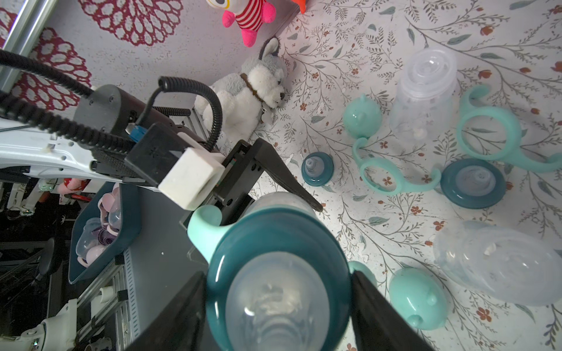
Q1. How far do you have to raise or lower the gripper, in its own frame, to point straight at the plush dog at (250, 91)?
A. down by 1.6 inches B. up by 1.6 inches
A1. B.

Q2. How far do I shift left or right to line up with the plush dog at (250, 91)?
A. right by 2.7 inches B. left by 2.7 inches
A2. B.

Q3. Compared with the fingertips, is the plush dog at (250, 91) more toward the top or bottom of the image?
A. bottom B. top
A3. B.

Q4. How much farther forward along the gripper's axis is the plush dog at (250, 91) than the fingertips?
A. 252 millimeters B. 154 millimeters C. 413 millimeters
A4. C.

